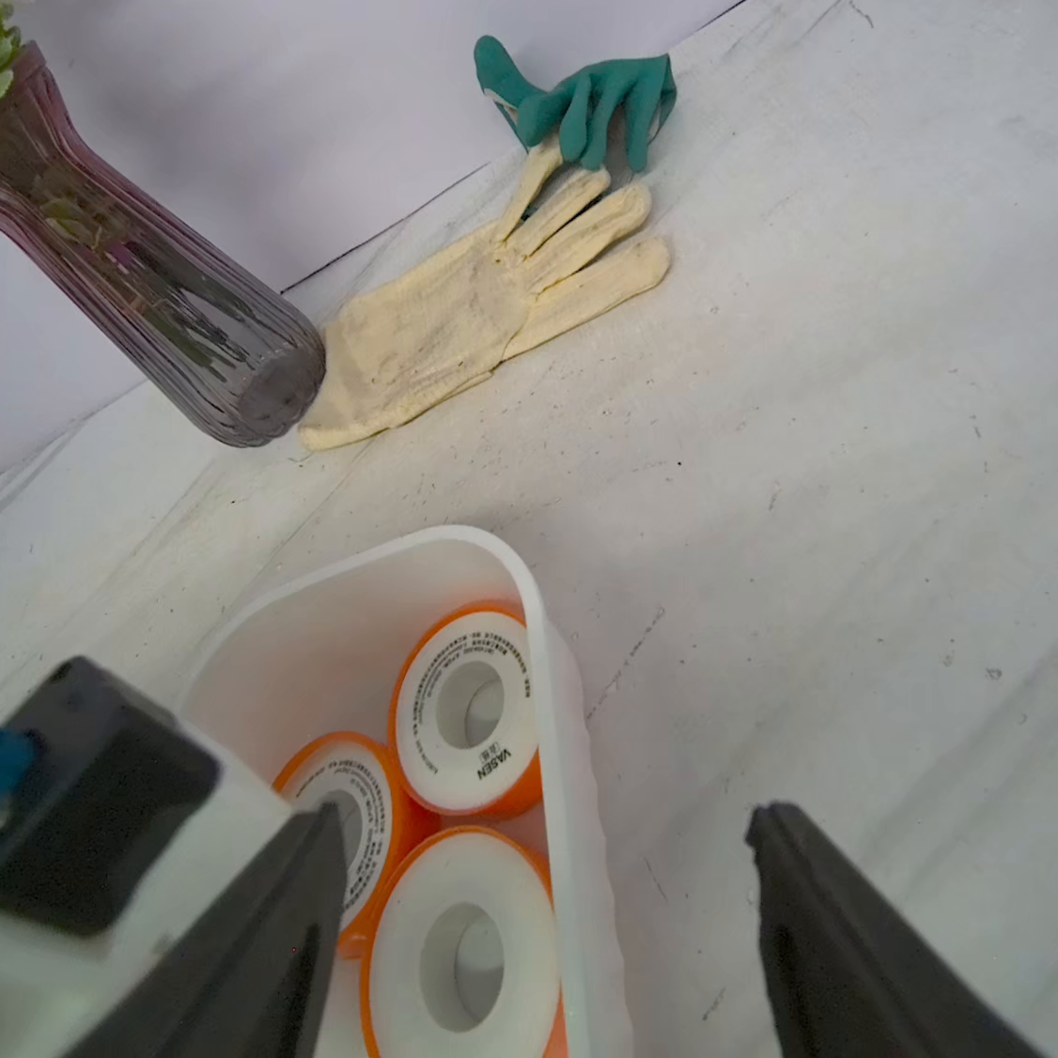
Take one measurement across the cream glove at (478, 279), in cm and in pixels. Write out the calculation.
Actual size: about 23.5 cm
Endpoints: (327, 363), (645, 188)
Size in the image = sqrt((645 - 327)^2 + (363 - 188)^2) = 363 px
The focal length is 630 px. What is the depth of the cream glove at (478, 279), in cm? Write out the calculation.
Depth = focal length * actual size / size in the image = 630 * 23.5 / 363 = 40.8 cm
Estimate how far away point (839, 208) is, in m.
0.317
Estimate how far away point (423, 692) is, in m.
0.252
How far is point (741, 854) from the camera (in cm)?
20.0
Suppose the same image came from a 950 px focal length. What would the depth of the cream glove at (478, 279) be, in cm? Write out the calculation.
Depth = focal length * actual size / size in the image = 950 * 23.5 / 363 = 61.5 cm
